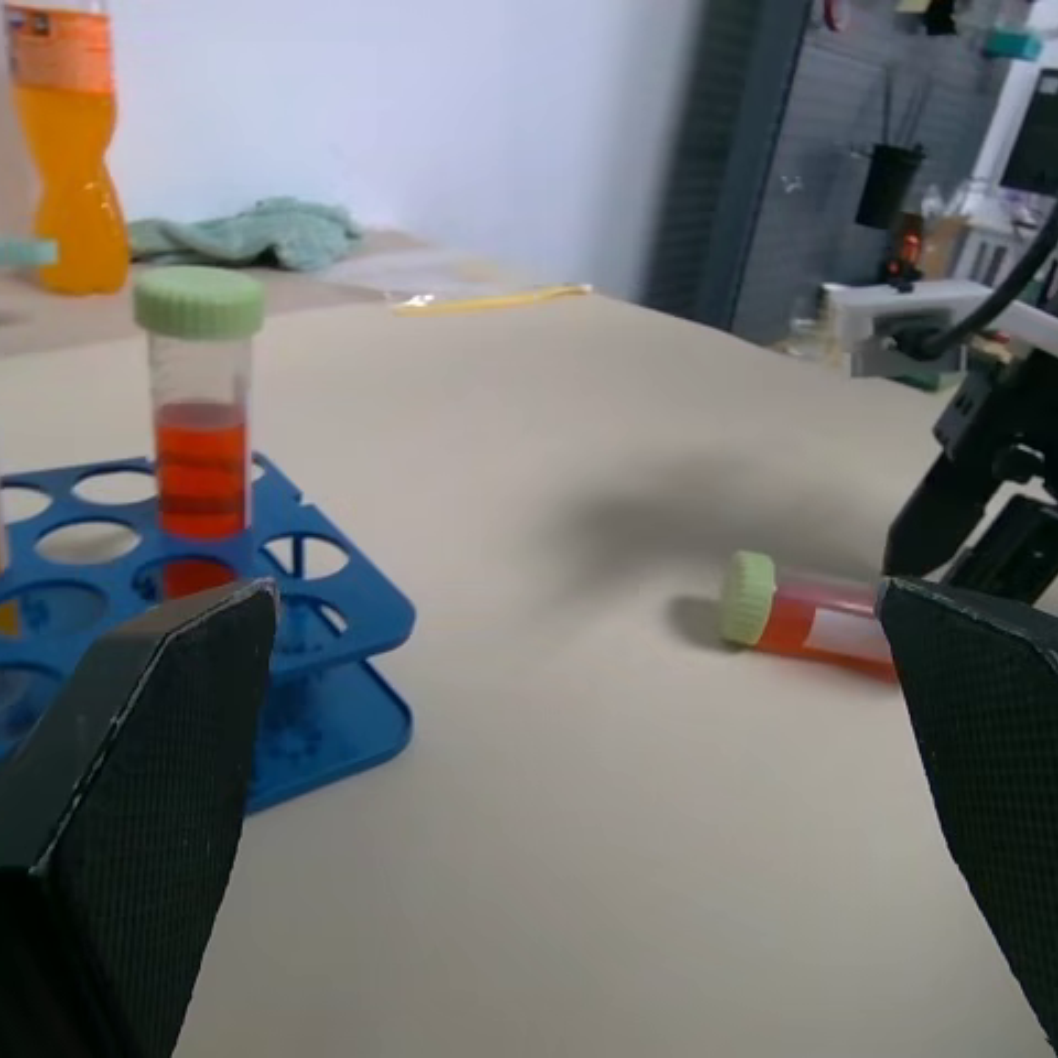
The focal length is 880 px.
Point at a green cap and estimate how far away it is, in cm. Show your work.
Location: (186, 303)
Endpoints: (135, 303), (263, 303)
Apparent size = 263 - 135 = 128 px
Physical size: about 3.2 cm
Distance from the camera = focal length * physical size / apparent size = 880 * 3.2 / 128 = 22.0 cm
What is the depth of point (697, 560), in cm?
37.6
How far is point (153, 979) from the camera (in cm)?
6.8
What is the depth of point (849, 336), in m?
0.286
